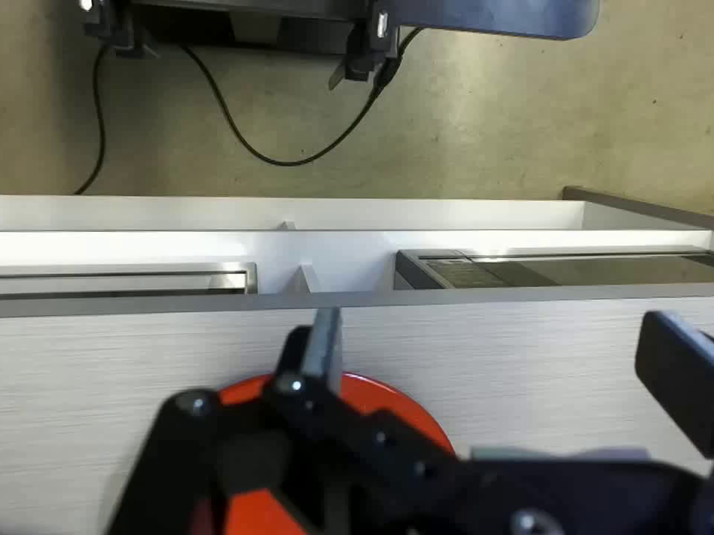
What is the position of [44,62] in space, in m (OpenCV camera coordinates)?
(-0.637, -0.420, 1.154)

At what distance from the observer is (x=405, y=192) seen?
1.316 metres

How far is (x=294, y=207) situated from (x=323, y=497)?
3.307 ft

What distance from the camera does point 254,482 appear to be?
11.5 centimetres

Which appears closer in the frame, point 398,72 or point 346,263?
point 346,263

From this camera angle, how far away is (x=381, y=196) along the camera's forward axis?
131.0 centimetres

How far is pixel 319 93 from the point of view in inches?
48.47

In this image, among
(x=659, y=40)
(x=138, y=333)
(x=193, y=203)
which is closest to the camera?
(x=138, y=333)

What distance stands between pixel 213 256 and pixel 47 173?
0.688m

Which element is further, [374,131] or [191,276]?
[374,131]

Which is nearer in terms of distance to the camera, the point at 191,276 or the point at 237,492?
the point at 237,492

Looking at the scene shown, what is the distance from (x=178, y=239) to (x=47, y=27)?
71.5cm

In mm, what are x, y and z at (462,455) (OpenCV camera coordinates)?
(88, 155, 446)

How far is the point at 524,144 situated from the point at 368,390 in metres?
1.084

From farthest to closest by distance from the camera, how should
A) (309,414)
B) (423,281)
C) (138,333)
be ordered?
(423,281), (138,333), (309,414)

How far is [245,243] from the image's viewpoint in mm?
754

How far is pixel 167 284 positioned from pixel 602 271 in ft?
1.866

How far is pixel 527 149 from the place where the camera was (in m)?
1.332

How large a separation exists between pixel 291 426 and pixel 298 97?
1200 millimetres

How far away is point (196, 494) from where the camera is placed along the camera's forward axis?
8.7 centimetres

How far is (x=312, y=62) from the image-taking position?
3.975 ft

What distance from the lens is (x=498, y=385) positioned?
43.4cm

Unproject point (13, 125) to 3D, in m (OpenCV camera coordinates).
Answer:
(-0.717, -0.296, 1.180)
